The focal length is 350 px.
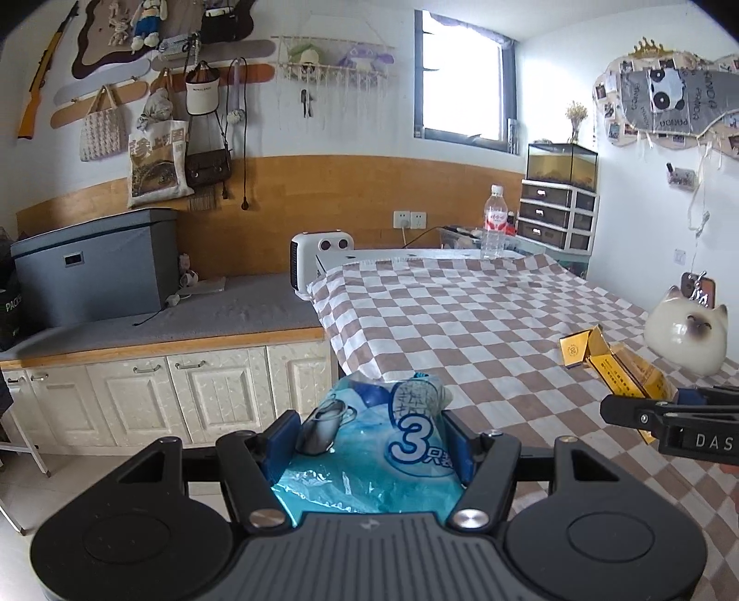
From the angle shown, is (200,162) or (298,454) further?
(200,162)

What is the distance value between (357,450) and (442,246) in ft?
5.427

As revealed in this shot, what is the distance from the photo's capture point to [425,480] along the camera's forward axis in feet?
0.357

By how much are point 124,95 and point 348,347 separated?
1.626 meters

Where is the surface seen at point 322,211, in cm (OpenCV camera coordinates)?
(-21.1, -57.2, 146.9)

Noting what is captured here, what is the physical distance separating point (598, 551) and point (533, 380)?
13.85 inches

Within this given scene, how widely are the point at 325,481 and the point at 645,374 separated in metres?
0.196

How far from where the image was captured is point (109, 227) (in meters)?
0.915

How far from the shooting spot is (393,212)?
1.556 metres

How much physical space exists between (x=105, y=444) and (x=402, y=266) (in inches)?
51.88

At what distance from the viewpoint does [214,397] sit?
108.9 centimetres

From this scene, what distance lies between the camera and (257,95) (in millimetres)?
1165

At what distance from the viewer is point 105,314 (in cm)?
102.3

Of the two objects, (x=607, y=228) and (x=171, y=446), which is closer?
(x=171, y=446)

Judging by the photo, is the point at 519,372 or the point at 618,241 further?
the point at 618,241

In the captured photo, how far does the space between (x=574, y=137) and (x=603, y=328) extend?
1167 millimetres

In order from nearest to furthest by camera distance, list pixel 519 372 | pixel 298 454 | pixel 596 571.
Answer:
pixel 596 571, pixel 298 454, pixel 519 372

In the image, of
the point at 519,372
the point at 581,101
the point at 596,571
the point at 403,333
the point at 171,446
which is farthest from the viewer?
the point at 581,101

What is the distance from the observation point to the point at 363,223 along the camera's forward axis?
5.049 ft

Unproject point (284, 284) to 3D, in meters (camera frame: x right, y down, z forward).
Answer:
(-0.346, -0.221, 1.367)

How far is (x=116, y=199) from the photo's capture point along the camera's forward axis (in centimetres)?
115.7

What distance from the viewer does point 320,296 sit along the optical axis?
66.4 centimetres

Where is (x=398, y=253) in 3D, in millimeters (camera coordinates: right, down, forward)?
(84, -245, 977)
